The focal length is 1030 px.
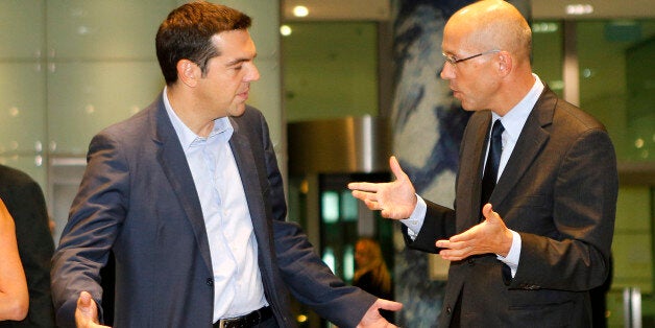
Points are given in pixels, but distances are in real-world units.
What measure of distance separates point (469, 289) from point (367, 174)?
7485 millimetres

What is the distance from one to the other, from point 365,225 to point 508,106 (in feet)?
24.6

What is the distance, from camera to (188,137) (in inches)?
133

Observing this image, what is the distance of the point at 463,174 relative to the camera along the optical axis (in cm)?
372

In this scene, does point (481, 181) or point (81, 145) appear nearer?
point (481, 181)

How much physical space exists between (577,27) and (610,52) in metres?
0.49

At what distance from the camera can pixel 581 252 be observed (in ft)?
10.5

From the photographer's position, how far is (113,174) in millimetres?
3160

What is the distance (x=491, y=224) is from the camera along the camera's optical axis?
3.03m

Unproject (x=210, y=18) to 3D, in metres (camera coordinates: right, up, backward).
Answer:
(-0.39, 0.49, -3.45)

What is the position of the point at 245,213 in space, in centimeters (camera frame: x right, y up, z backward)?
(-27, -16, -336)

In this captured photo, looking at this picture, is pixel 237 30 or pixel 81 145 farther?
pixel 81 145

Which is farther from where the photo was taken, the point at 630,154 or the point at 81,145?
the point at 630,154

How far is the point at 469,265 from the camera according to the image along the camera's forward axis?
3.56 meters

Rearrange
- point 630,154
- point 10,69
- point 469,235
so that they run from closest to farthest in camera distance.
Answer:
point 469,235
point 10,69
point 630,154

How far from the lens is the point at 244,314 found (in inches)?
131

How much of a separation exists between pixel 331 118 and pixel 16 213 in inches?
258

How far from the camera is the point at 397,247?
7.44 meters

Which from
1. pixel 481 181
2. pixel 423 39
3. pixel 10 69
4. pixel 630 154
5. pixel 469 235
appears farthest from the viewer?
pixel 630 154

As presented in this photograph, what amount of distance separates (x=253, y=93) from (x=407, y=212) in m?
5.85

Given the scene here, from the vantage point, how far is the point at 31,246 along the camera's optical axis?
4332 millimetres

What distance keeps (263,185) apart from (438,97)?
3755 millimetres

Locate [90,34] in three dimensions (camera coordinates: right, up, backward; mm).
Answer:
(-2198, 1193, -9508)
